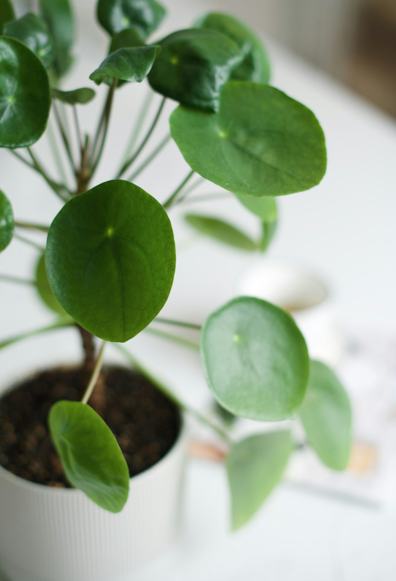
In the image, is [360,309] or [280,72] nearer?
[360,309]

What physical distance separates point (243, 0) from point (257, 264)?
3.06 m

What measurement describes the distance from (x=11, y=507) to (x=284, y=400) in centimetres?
23

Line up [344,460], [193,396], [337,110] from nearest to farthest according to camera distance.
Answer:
[344,460] < [193,396] < [337,110]

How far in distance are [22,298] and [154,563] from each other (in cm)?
48

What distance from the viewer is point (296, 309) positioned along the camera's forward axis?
90cm

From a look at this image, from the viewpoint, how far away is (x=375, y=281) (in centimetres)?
106

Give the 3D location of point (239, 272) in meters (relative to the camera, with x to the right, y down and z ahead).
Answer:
(0.06, -0.03, 1.08)

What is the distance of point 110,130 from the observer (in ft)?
4.59

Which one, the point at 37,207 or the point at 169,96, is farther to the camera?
the point at 37,207

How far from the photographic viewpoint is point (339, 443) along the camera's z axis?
573 mm

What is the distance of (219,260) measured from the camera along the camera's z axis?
1.10 metres

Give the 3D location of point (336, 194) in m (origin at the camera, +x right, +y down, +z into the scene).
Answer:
(0.24, -0.16, 1.27)

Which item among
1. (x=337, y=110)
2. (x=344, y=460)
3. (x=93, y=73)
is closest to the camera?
(x=93, y=73)

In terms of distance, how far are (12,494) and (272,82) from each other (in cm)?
117

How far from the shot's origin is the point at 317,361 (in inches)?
23.4

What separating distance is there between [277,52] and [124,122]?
528mm

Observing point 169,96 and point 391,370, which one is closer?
point 169,96

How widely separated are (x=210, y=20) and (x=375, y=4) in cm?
334

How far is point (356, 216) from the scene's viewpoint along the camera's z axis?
1.22 metres

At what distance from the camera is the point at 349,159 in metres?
1.36

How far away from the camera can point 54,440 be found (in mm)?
486

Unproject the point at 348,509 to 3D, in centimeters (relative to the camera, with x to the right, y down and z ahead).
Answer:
(15, 21, 73)
